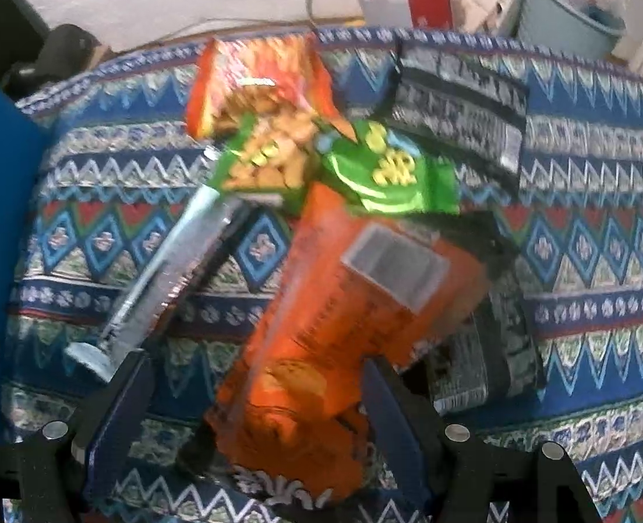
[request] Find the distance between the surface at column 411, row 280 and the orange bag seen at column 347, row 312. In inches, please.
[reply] 1.0
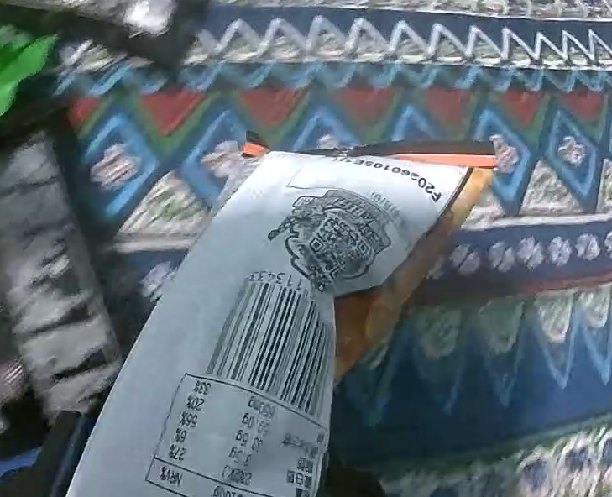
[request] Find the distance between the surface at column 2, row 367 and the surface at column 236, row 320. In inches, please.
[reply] 2.8
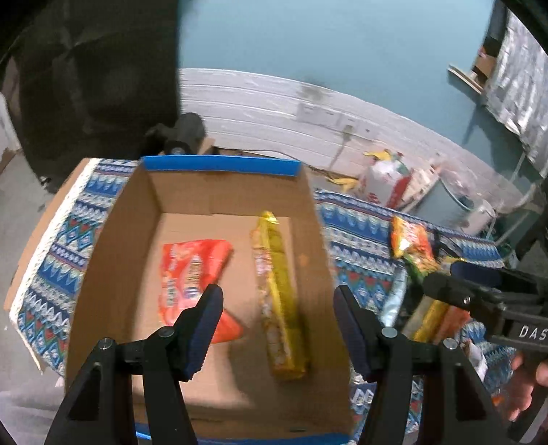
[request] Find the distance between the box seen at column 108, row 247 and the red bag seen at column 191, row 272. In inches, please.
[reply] 4.0
